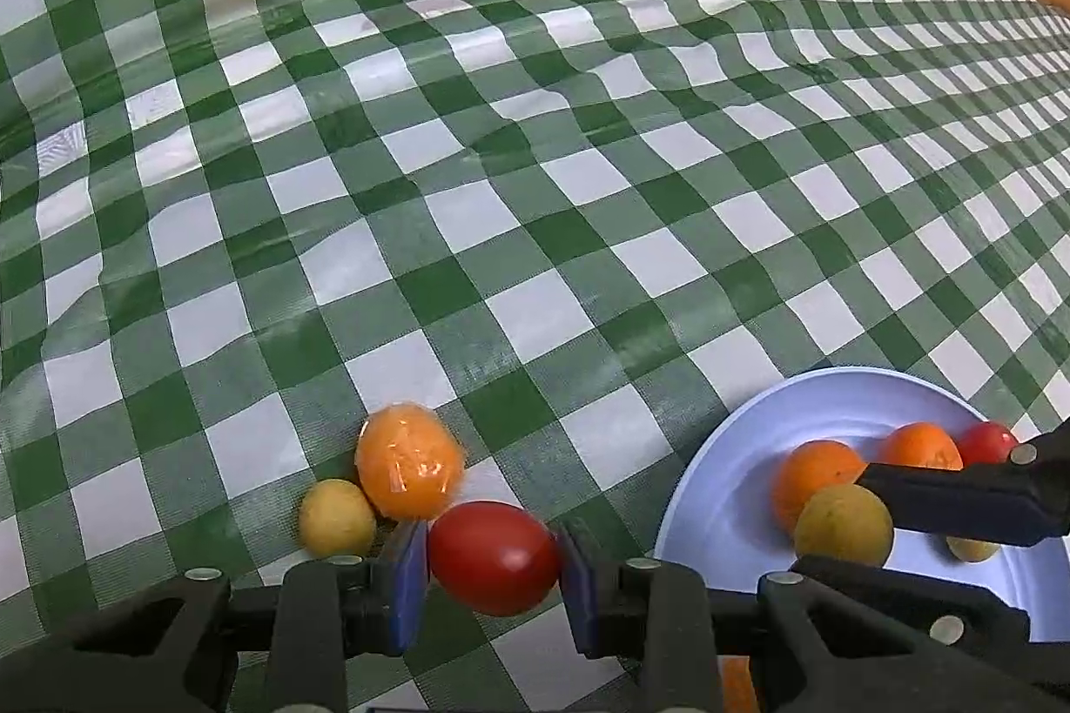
**Question:** If the small pale yellow round fruit at (338, 520) were pushed a little toward the left edge of the frame, would it get farther from the centre?
**Answer:** yes

**Question:** If someone looks at a mirrored copy of this photo, which side, left or right, should they search for the small pale yellow round fruit at (338, 520)?
**Answer:** right

